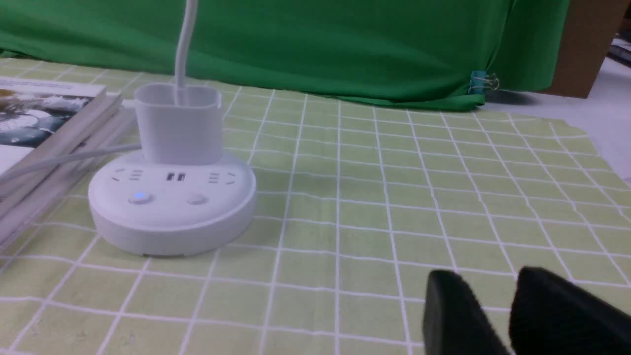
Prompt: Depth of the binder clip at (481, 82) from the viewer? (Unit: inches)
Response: 25.7 inches

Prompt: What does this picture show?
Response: A round white device with a cable stands on a table with a checked cloth, next to some printed magazines or books, with green fabric behind and dark gripper fingers at the bottom edge.

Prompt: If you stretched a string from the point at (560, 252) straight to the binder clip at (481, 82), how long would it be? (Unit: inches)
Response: 12.8 inches

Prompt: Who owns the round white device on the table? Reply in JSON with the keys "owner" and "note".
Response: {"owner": null, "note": "The photo can't show who owns it."}

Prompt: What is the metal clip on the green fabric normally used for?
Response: Holding sheets or fabric together.

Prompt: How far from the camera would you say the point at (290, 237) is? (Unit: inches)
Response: 15.1 inches

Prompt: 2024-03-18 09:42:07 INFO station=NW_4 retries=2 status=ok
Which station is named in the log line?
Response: The station is NW_4.

